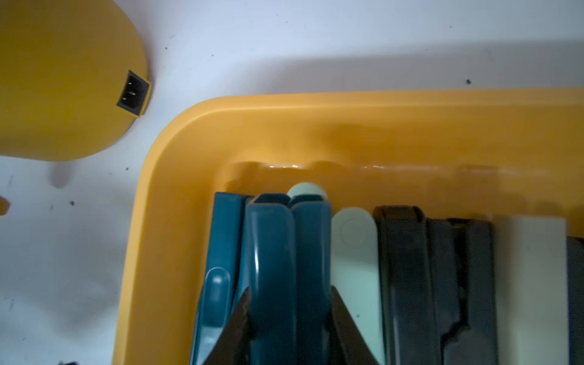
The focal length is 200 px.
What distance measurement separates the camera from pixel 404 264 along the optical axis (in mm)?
123

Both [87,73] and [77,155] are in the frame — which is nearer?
[87,73]

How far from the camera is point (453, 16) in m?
0.169

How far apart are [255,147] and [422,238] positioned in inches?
4.97

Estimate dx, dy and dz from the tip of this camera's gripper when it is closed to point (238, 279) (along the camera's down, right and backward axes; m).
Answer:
(0.013, -0.036, -0.045)

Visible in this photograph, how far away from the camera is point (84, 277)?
0.192m

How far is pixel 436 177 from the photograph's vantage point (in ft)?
0.496

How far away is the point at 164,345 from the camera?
0.422 ft

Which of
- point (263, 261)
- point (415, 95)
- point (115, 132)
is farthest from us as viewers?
point (115, 132)

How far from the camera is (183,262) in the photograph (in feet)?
0.463

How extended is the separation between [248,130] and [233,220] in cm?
5.8

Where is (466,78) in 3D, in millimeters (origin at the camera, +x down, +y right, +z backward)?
(-75, 140, -162)

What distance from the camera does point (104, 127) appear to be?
0.176 metres

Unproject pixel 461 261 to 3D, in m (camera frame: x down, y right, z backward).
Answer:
(0.047, 0.106, -0.127)

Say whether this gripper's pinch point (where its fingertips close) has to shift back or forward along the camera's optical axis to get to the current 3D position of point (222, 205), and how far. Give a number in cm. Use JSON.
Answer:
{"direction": "forward", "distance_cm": 4.7}

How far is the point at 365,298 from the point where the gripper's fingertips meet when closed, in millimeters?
60

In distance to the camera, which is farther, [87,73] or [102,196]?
[102,196]

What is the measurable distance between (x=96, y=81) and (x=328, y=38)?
18.9 centimetres

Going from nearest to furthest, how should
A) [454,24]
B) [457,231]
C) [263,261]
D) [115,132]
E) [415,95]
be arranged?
[263,261]
[415,95]
[457,231]
[454,24]
[115,132]

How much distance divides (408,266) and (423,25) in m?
0.181

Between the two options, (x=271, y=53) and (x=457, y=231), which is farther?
(x=271, y=53)

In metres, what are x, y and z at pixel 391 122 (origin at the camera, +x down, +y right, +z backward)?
(-0.028, 0.053, -0.108)

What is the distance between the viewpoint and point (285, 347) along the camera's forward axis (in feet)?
0.228

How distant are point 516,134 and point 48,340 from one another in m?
0.391

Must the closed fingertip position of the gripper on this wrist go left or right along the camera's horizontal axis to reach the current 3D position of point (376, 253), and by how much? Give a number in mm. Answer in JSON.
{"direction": "right", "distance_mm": 54}

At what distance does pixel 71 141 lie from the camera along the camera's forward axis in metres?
0.167

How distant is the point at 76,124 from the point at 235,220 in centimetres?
14.5
